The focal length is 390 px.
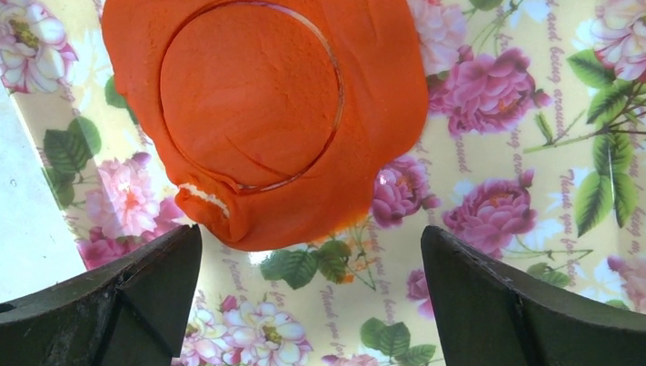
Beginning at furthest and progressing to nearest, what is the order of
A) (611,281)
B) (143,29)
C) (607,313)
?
1. (611,281)
2. (143,29)
3. (607,313)

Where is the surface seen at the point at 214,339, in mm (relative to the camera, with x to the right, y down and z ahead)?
(-48, 70, 174)

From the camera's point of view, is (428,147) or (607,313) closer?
(607,313)

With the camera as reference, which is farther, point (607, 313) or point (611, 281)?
point (611, 281)

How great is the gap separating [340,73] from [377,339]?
0.368 feet

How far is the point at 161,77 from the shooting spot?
0.465 ft

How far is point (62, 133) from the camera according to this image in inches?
5.79

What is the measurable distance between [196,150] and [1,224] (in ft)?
0.32

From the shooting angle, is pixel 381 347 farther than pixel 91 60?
Yes

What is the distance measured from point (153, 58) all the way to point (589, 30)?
15.3 cm

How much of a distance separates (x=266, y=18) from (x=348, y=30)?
1.12 inches

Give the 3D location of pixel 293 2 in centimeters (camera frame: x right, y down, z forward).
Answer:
(-1.0, -6.2, 13.3)

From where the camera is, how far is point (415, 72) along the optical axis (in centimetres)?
13.7

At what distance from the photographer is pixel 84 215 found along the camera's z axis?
0.499 feet

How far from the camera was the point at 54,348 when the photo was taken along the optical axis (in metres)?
0.07

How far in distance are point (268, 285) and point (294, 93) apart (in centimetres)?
8.0

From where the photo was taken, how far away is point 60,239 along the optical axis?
167 mm

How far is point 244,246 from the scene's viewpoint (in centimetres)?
15.6

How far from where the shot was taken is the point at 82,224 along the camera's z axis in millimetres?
152

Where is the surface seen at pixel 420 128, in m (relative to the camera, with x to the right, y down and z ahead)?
(0.035, -0.020, 0.143)

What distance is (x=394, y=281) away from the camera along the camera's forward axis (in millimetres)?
162

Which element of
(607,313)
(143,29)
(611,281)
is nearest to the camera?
(607,313)
